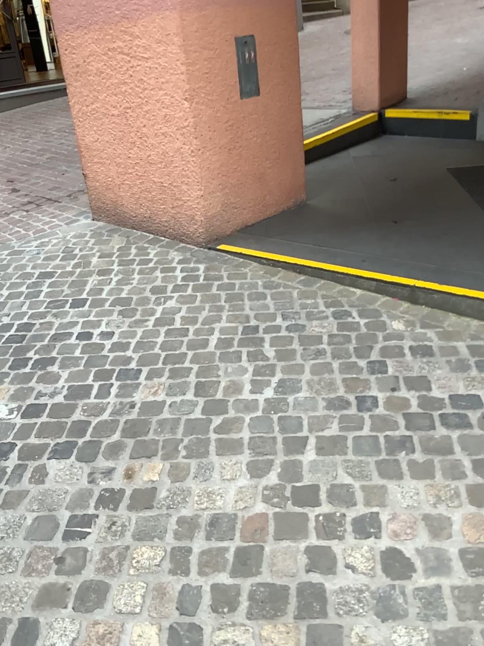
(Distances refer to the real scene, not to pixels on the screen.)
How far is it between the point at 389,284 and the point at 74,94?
2.15 metres

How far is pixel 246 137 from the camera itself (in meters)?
3.60

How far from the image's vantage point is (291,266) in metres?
3.21

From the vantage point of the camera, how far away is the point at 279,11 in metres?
3.50

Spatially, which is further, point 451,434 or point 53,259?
point 53,259

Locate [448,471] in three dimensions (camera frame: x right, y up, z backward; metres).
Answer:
(0.63, -0.45, -1.97)

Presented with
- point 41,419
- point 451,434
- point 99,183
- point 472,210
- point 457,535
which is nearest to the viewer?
point 457,535

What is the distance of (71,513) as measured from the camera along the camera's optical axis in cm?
199

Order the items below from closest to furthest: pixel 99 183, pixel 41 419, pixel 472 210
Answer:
1. pixel 41 419
2. pixel 472 210
3. pixel 99 183

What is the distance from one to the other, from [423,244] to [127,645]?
232cm

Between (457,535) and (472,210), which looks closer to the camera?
(457,535)

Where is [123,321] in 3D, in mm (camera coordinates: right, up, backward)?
(-532, 9, -2940)

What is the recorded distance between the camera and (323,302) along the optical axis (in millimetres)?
2891

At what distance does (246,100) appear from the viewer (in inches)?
140

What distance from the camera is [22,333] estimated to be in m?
2.92

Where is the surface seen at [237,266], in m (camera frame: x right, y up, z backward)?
(-0.02, 0.29, -3.32)

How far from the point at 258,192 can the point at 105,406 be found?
1.84 metres

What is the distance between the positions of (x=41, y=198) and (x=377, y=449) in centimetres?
347

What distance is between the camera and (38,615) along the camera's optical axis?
1710mm

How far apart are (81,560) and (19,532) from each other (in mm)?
239

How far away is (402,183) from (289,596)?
3263 mm

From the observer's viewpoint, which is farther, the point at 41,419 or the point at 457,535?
the point at 41,419

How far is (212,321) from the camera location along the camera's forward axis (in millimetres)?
2861
